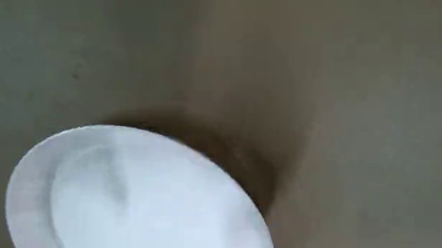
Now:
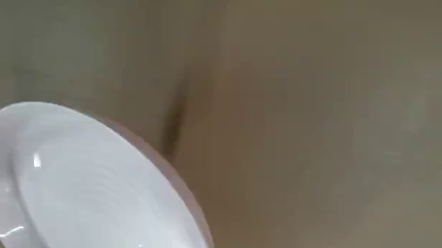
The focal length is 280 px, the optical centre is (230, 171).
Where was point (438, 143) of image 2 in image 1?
out of view
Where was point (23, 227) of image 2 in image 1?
out of view
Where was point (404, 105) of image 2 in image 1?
out of view
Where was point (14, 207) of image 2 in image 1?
out of view
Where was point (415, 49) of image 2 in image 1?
out of view
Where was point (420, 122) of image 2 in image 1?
out of view
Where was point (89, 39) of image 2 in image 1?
out of view
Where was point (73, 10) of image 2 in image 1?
out of view
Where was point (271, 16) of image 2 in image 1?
out of view
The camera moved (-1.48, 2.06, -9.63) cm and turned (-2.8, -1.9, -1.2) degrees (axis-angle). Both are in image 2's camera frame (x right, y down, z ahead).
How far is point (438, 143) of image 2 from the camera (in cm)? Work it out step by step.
Same point in image 1: out of view, so can't triangulate
Estimated depth ≈ 23.8 cm
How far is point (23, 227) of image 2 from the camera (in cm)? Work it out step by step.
Same point in image 1: out of view, so can't triangulate
Estimated depth ≈ 18.9 cm
